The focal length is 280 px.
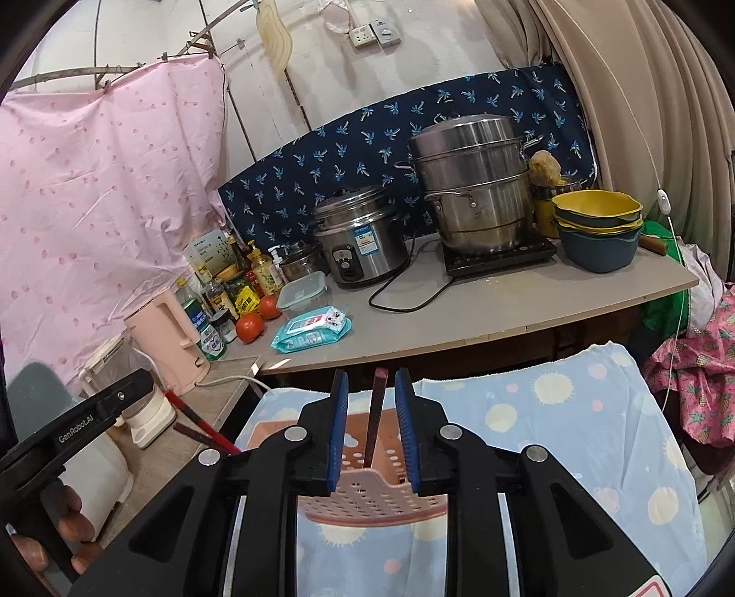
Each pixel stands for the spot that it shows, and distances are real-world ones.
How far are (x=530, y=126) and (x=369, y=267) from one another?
73.2 cm

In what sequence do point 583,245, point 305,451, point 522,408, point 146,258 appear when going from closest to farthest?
point 305,451 < point 522,408 < point 583,245 < point 146,258

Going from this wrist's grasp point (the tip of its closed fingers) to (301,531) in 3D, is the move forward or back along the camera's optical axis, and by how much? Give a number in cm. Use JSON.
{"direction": "forward", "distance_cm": 14.2}

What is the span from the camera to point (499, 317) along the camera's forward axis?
494 millimetres

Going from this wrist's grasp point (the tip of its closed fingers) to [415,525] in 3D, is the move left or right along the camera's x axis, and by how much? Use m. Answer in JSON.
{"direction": "right", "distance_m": 0.051}

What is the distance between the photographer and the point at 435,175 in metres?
0.580

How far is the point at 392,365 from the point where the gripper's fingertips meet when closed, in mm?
432

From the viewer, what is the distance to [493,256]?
0.615 m

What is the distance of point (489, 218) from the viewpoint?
565 mm

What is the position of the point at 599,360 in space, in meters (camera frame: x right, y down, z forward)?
(0.366, 0.083, 0.337)

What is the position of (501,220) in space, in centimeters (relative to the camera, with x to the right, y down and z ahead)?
(29.4, -19.7, 56.5)

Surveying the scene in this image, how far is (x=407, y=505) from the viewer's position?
23.7 centimetres

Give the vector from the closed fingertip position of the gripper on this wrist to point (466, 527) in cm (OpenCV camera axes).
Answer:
(1.9, 0.9, -8.5)

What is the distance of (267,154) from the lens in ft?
3.363

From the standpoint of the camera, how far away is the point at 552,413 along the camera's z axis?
0.306 metres

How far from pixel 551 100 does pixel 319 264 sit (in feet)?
3.333

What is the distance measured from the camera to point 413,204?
37.64 inches

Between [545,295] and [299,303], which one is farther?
[299,303]

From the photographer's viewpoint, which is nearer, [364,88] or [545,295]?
[545,295]

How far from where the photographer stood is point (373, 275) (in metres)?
0.790

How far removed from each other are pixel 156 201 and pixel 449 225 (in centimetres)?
97.2

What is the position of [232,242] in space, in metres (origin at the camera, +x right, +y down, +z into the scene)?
(-0.517, -0.251, 0.967)

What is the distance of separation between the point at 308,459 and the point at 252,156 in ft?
4.234

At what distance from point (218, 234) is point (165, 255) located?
292mm

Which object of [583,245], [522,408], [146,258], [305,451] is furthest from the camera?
[146,258]

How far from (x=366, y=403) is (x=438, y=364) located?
0.175 meters
